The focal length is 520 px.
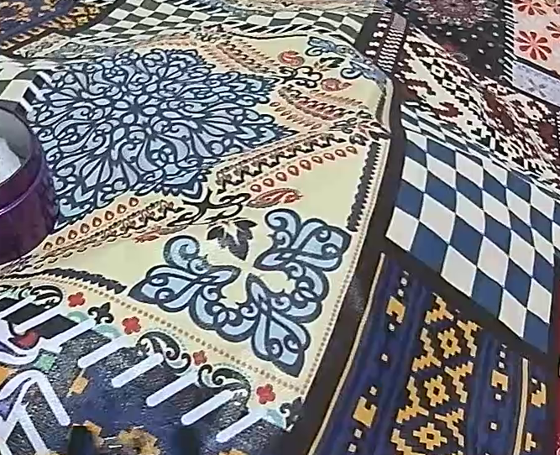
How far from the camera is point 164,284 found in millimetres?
143

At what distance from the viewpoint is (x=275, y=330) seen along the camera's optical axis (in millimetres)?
142

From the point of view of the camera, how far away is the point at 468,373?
0.16m

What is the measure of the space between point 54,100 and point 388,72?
199 millimetres

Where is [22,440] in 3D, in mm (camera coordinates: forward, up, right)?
(104, -50, -60)

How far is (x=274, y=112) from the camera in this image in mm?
241

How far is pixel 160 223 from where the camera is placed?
6.93 inches

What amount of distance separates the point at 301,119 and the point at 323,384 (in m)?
0.13

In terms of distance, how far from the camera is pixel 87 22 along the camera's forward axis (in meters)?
0.38

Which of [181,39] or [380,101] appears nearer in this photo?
[380,101]

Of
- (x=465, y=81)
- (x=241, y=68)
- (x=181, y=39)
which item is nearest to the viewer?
(x=241, y=68)

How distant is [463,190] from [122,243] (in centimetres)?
13.9

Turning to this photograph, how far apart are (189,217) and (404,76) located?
210 millimetres

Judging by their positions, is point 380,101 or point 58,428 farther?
point 380,101

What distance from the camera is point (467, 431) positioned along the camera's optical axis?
149 mm

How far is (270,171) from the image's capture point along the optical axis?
190 millimetres

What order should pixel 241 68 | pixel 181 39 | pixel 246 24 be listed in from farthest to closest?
1. pixel 246 24
2. pixel 181 39
3. pixel 241 68

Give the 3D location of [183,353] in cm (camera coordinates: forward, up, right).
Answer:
(13.0, -3.3, -2.5)

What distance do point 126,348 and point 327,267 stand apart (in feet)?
0.22

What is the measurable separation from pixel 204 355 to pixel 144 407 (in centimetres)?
2.1

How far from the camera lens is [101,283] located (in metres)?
0.14

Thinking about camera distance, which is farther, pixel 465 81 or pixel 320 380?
pixel 465 81

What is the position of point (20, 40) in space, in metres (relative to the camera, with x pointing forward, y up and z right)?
(0.324, 0.142, -0.174)
